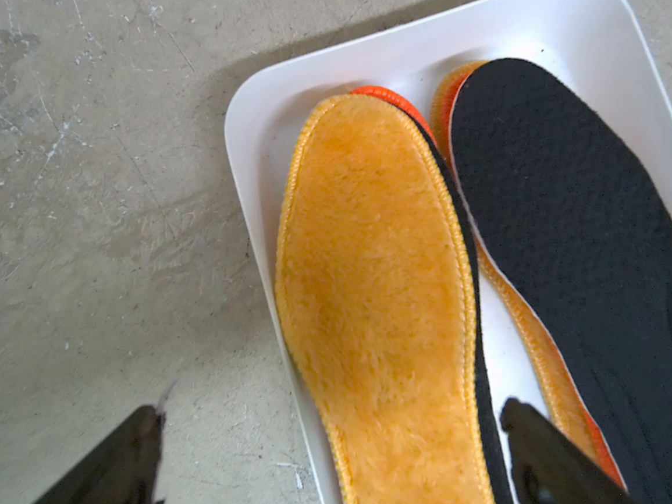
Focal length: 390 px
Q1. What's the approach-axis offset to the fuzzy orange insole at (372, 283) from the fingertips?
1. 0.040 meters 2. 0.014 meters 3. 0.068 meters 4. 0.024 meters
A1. 3

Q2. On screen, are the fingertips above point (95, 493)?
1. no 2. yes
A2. 2

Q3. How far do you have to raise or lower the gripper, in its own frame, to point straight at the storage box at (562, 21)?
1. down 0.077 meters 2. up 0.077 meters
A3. 2

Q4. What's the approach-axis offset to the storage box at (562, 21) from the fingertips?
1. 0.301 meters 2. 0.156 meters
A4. 2

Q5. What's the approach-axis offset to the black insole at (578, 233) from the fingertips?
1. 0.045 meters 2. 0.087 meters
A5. 2

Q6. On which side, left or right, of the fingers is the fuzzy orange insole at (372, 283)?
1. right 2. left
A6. 1

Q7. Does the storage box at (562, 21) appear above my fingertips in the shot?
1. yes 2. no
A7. 1

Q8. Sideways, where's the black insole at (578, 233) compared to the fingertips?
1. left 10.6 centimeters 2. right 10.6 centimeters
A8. 2

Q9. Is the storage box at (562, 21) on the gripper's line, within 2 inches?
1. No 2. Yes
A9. 1

